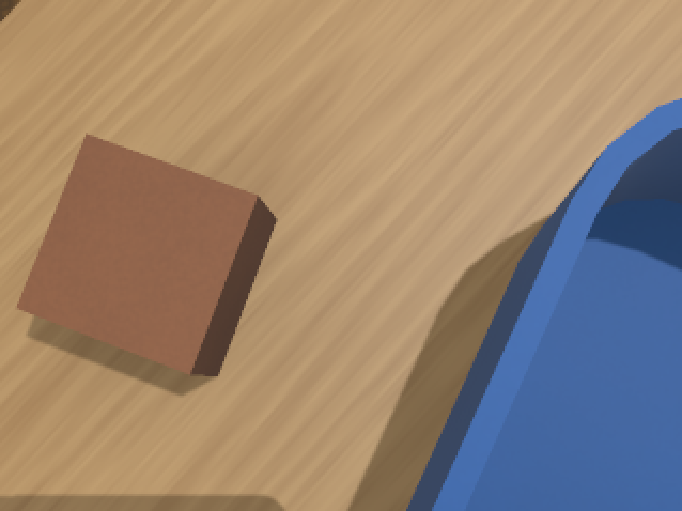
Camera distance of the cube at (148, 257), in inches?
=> 6.8 inches
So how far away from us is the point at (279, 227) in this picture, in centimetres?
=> 19.9 centimetres
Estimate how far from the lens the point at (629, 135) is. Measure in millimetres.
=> 131 millimetres
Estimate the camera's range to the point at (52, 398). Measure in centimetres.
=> 19.8 centimetres
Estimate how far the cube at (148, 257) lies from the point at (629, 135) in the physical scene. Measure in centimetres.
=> 7.1 centimetres
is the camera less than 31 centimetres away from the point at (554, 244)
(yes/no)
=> yes
